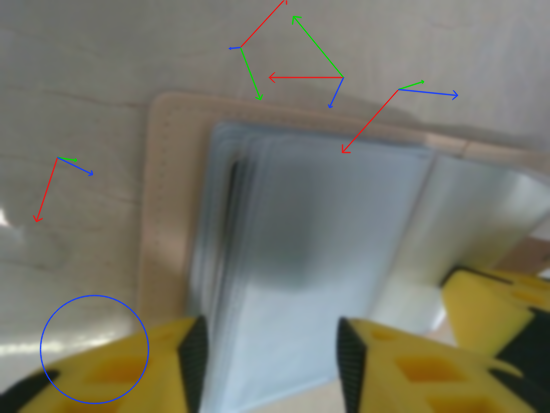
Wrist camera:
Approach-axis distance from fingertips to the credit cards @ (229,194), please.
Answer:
12 mm
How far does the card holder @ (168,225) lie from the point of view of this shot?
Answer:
89 mm
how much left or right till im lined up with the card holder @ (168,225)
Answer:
left: 27 mm
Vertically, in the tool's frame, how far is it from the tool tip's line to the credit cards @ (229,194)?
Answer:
up: 37 mm
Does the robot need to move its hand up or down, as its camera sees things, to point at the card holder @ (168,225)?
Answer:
up
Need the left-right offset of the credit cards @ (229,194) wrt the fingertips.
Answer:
left: 11 mm
